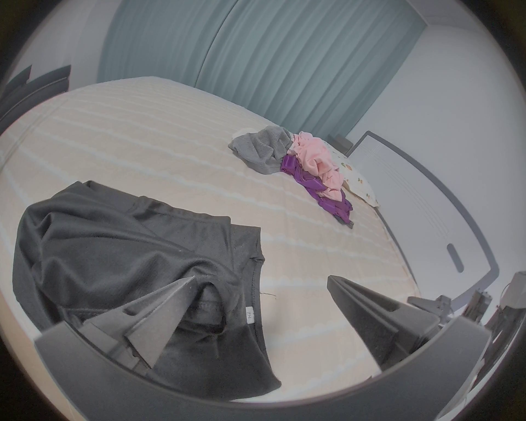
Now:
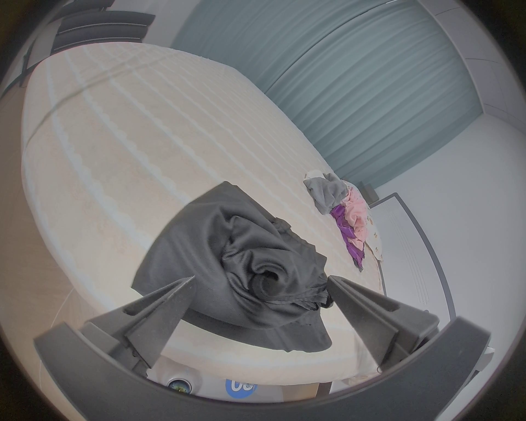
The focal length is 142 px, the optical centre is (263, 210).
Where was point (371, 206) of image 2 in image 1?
[347, 154]
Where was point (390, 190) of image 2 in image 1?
[361, 130]
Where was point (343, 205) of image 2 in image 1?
[292, 155]
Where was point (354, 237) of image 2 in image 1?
[325, 188]
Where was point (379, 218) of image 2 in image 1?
[359, 162]
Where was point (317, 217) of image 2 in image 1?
[251, 179]
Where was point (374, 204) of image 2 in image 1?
[351, 151]
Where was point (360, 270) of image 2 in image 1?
[349, 226]
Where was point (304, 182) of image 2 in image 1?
[228, 145]
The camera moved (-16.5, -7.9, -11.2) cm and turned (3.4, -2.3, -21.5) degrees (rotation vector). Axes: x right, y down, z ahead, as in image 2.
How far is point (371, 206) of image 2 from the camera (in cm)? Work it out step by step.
Match in image 1: (347, 154)
Lens distortion: too large to triangulate
Estimated depth ≈ 130.6 cm
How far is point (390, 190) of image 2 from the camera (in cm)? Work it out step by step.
Match in image 1: (361, 130)
Lens distortion: too large to triangulate
Estimated depth ≈ 125.9 cm
